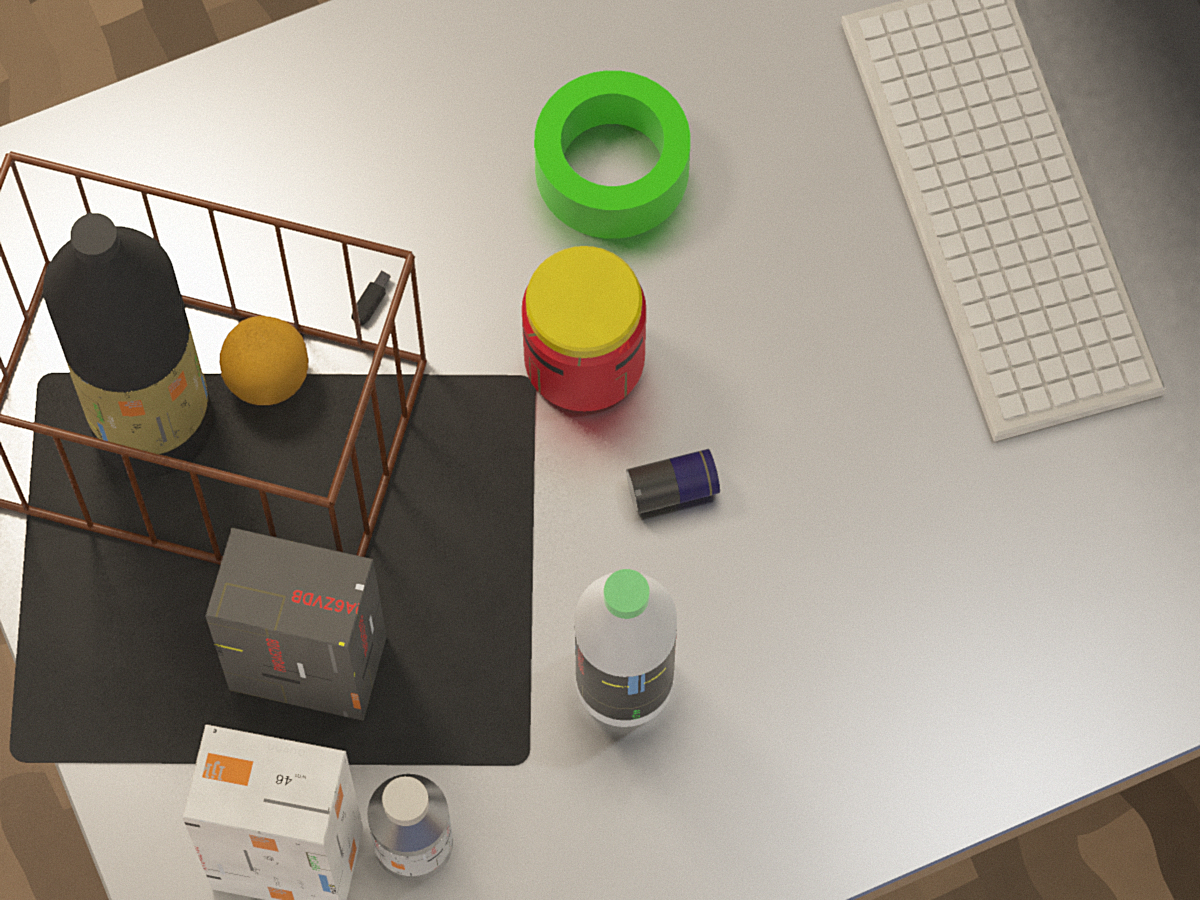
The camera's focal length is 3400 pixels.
Prompt: Would the ball make it through a 0.1 metres-wide passage?
Response: Yep.

Prompt: Determine the physical width of the roll of tape.
Response: Approximately 0.11 metres.

Prompt: Range to the roll of tape?
Response: Approximately 2.52 metres.

Prompt: From this vantage point, how far off is the ball?
Response: Approximately 2.41 metres.

Prompt: Quick one: depth of the bottle at (625, 648)?
Response: Approximately 2.24 metres.

